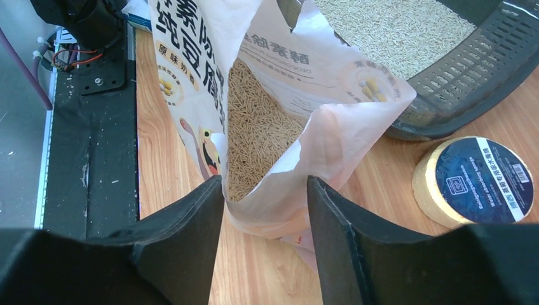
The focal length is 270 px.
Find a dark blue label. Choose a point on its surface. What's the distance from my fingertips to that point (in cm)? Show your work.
Where the fingertips would meet: at (255, 184), depth ≈ 14.9 cm
Dark blue label: at (484, 179), depth ≈ 28.4 cm
Ahead = object depth - fingertip depth = 28.4 - 14.9 = 13.5 cm
Right of the fingertips ≈ 23.4 cm
Down from the fingertips ≈ 1.2 cm
Distance = √(ahead² + right² + down²) = √(13.5² + 23.4² + 1.2²) = 27.0 cm
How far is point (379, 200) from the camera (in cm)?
32.2
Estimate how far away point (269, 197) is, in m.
0.16
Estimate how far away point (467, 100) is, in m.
0.28
